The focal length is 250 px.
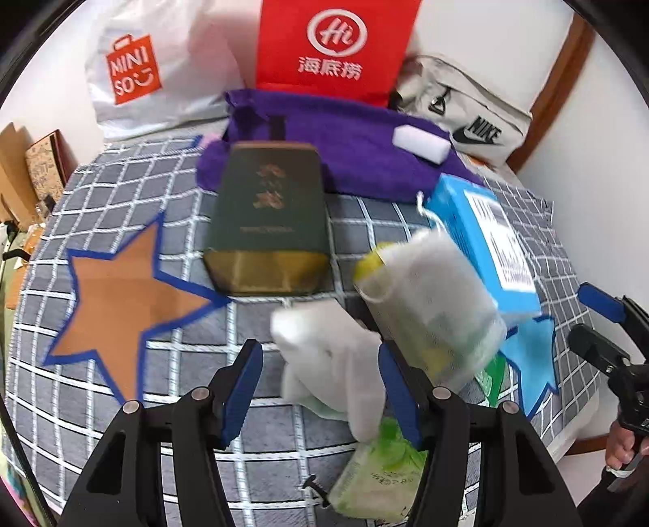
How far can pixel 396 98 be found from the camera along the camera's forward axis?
35.3 cm

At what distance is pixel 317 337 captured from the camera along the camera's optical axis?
136 millimetres

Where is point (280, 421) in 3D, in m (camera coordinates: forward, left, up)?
(0.146, 0.026, -0.093)

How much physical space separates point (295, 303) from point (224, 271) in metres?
0.060

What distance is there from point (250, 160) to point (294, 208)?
0.211 feet

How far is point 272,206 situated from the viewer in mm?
152

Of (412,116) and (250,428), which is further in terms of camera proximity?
(412,116)

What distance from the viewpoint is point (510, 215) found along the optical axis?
1.093 ft

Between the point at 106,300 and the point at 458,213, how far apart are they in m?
0.329

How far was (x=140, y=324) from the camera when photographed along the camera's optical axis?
0.509 feet

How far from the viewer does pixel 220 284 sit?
0.171m

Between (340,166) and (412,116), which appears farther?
(412,116)

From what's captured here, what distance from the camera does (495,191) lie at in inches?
14.07

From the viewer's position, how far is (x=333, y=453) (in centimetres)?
14.1

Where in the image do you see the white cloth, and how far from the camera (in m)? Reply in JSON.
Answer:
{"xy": [329, 365], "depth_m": 0.134}

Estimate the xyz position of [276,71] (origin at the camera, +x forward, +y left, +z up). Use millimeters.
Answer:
(278, 68, 324)

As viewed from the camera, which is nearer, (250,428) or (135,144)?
(250,428)

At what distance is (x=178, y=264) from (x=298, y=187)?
0.118 metres
